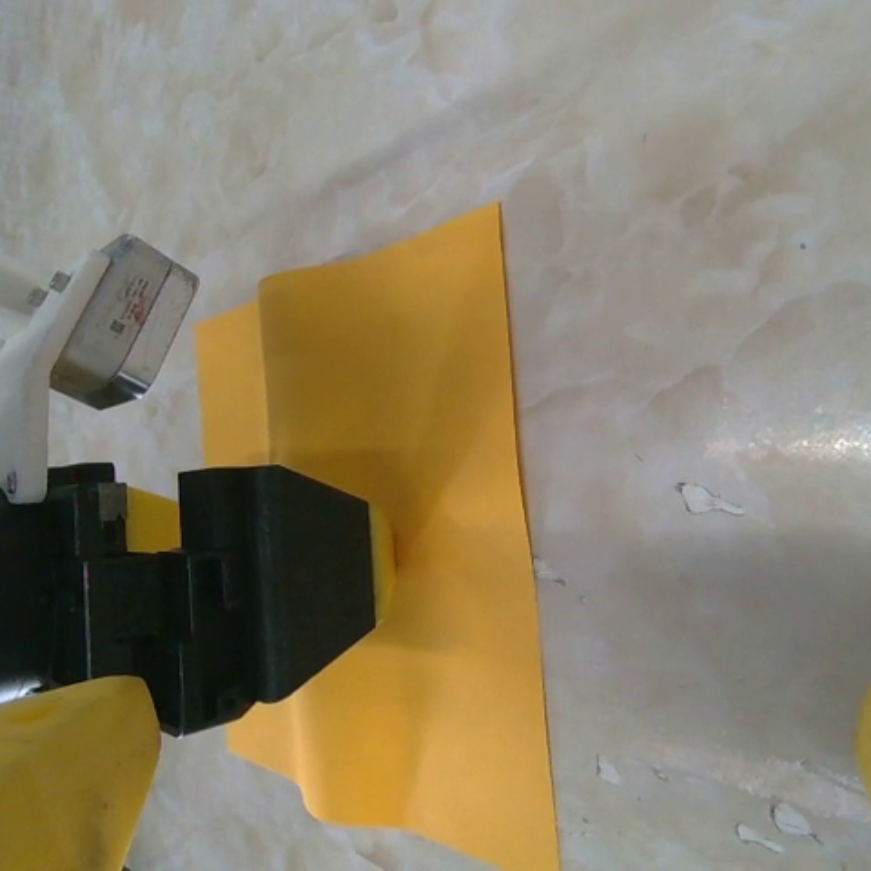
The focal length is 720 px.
How far do I need to slide sideways to line up with the paper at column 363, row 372? Report lengths in cm. No need to be exact. Use signs: + is left.
5
Along the approach direction, how far must the gripper still advance to reach the paper? Report lengths in cm. No need to be exact.
16
